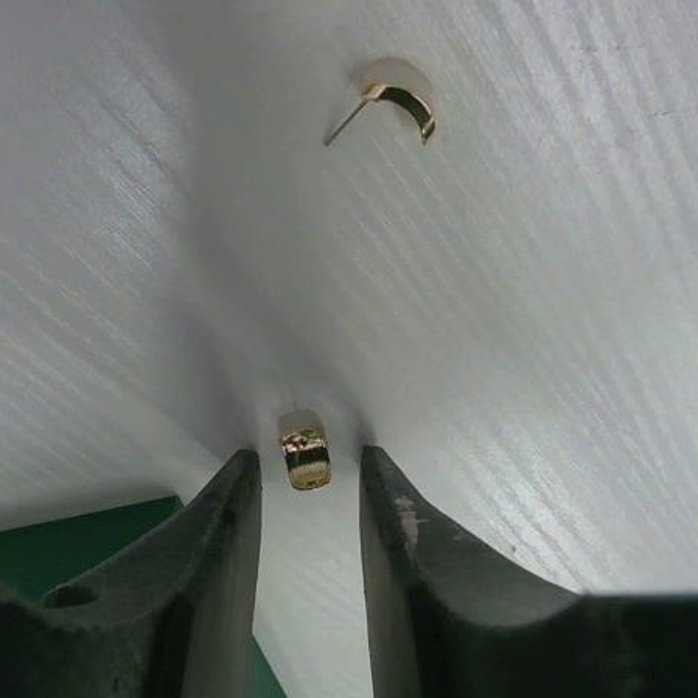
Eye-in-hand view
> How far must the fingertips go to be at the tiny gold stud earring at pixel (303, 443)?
5 millimeters
